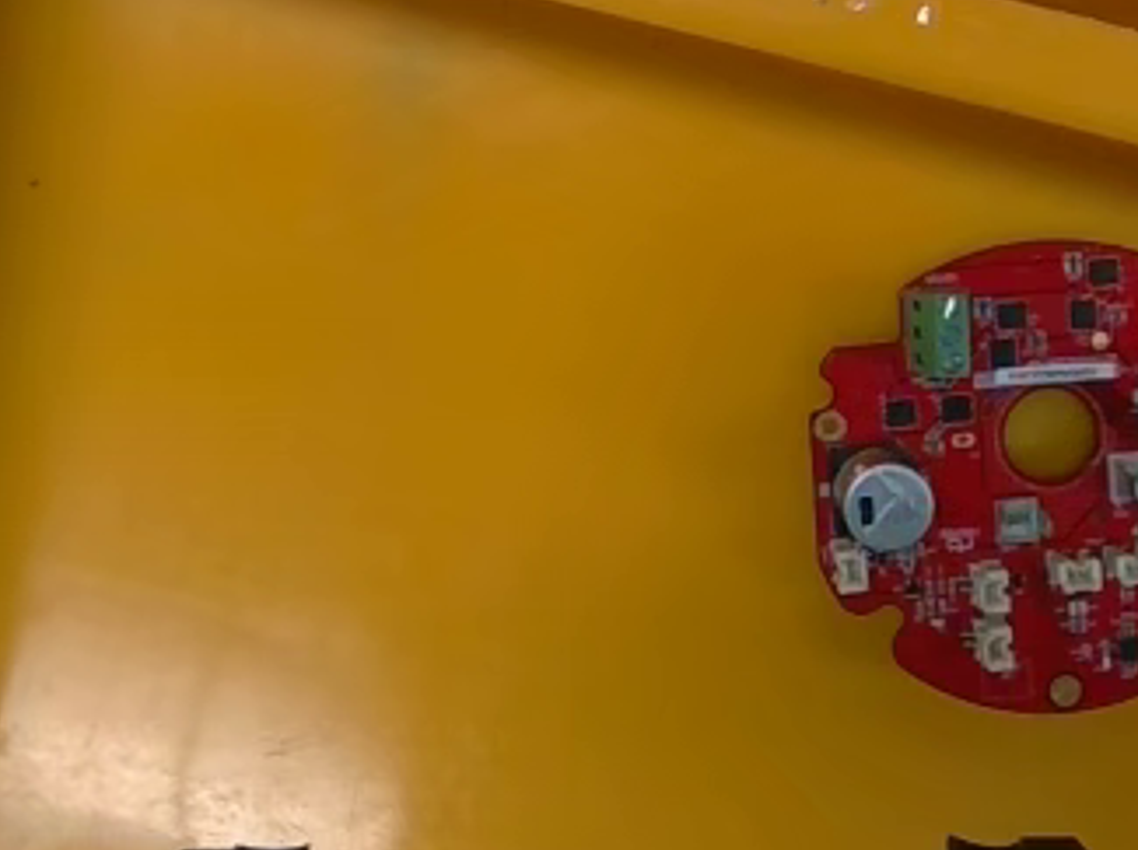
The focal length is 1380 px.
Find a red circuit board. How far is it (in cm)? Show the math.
Position in the image: (1129, 571)
Opposite edges: (1033, 242), (1070, 709)
Apparent size = √((1070 - 1033)² + (709 - 242)²) = 468 px
Physical size ≈ 9.1 cm
Depth = focal length × physical size / apparent size = 1380 × 9.1 / 468 = 26.8 cm
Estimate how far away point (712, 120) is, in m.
0.258
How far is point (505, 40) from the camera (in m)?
0.255
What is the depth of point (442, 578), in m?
0.276
